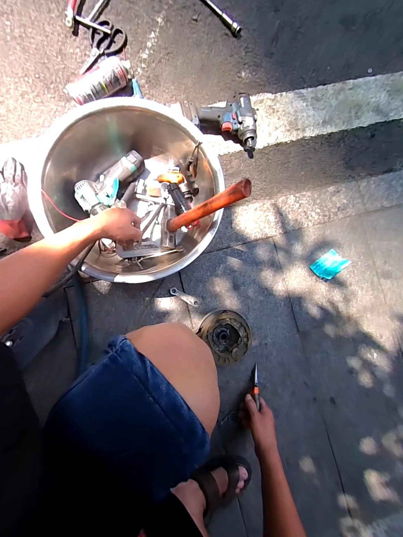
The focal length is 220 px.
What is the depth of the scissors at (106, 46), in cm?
65.1
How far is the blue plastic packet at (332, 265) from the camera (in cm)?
67.5
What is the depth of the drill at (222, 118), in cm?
63.7
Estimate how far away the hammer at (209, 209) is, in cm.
49.5
